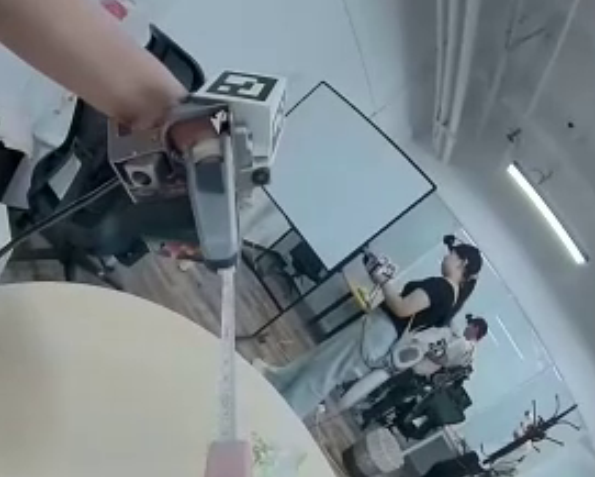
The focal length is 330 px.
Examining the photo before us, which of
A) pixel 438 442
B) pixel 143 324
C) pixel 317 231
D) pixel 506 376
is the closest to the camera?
pixel 143 324

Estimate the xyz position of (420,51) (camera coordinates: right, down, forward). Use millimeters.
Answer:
(1236, -1890, 3301)

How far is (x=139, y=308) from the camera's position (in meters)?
0.570

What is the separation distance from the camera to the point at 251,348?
8.133ft

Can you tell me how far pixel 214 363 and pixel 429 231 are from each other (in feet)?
14.110

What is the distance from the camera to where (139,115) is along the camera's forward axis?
0.294 meters

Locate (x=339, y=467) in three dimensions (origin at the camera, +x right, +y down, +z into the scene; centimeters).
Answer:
(40.0, 177.0, 223.6)

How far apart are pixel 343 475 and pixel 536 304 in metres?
3.436

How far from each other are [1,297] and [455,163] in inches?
197.84

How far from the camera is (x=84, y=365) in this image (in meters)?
0.373

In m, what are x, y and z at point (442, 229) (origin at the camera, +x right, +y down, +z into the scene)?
(1.911, -0.173, 4.446)

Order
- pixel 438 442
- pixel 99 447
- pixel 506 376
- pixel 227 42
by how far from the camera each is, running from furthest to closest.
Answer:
pixel 506 376, pixel 438 442, pixel 227 42, pixel 99 447

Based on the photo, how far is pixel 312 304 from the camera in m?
4.334

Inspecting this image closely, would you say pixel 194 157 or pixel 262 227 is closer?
pixel 194 157

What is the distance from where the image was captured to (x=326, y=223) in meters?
2.384

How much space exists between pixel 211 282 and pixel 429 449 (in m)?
3.123

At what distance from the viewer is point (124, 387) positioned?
1.321 ft

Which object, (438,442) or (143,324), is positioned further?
(438,442)

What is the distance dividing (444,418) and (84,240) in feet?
12.177

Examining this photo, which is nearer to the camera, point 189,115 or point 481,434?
point 189,115

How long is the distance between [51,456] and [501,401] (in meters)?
4.965

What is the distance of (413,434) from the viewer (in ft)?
10.568

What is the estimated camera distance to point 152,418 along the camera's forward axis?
0.402 m
